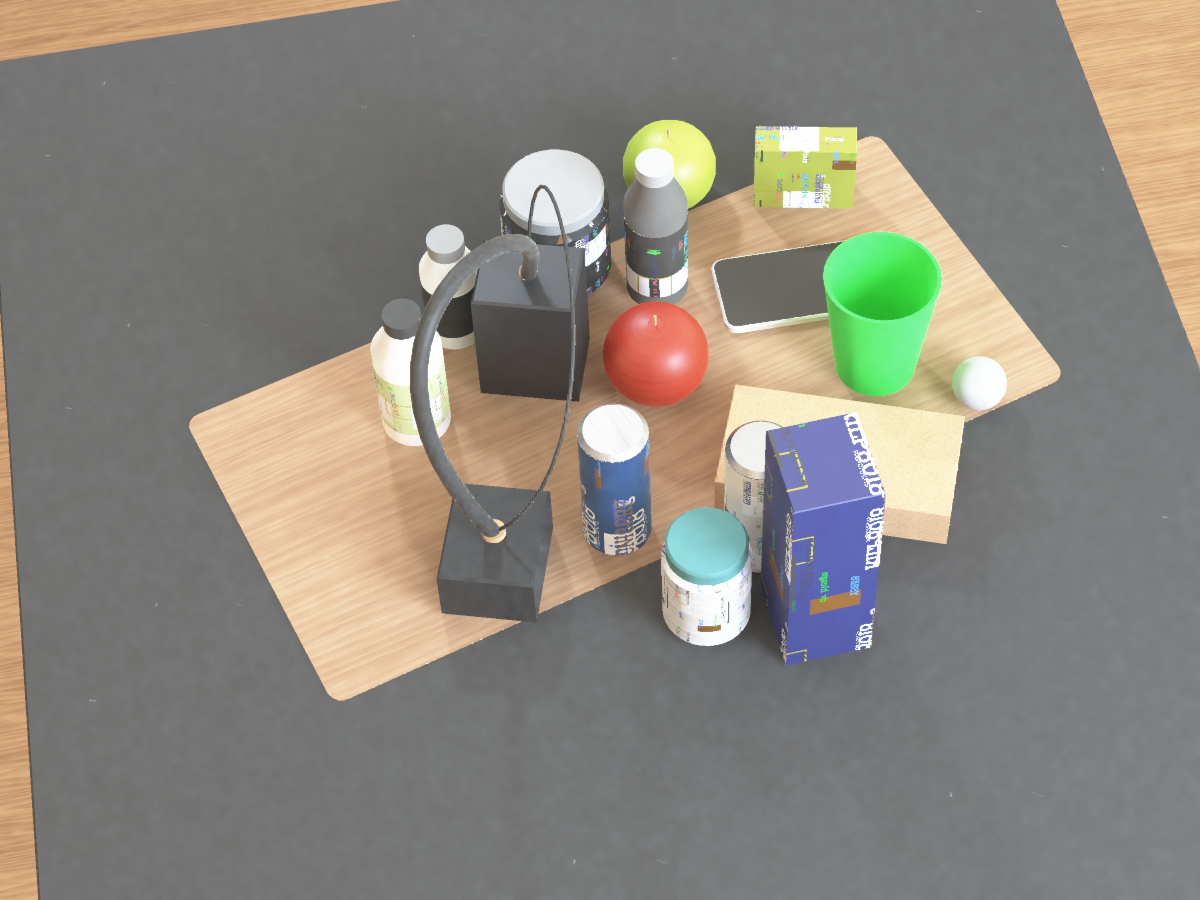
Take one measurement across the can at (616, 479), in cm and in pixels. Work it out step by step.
Physical span ≈ 5.1 cm
Edges: (580, 481), (649, 478)
Apparent span = √((649 - 580)² + (481 - 478)²) = 69 px
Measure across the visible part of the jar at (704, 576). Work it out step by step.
Physical span ≈ 6.5 cm
Edges: (662, 576), (751, 576)
Apparent span = 751 - 662 = 89 px
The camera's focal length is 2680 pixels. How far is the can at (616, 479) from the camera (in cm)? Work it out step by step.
Depth = focal length × physical span / apparent span = 2680 × 5.1 / 69 = 198.1 cm
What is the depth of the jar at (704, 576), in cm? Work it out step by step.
Depth = focal length × physical span / apparent span = 2680 × 6.5 / 89 = 195.7 cm
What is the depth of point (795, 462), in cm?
186.5
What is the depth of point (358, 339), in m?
2.200
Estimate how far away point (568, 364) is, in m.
2.113
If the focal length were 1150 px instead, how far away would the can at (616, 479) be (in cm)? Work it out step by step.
Depth = focal length × physical span / apparent span = 1150 × 5.1 / 69 = 85.0 cm
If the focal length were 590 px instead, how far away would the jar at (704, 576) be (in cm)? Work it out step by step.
Depth = focal length × physical span / apparent span = 590 × 6.5 / 89 = 43.1 cm
